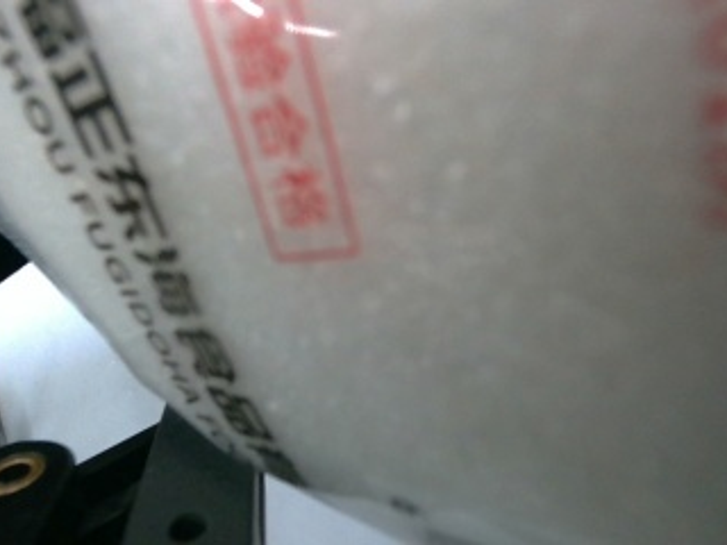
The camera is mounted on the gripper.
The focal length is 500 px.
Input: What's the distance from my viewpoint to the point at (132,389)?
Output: 22.4 cm
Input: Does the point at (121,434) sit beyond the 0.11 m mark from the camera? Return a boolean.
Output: true
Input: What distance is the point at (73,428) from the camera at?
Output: 22.2 cm
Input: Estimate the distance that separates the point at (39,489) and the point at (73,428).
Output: 18.6 cm
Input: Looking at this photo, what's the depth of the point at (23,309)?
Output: 29.1 cm
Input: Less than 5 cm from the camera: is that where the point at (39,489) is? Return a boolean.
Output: false
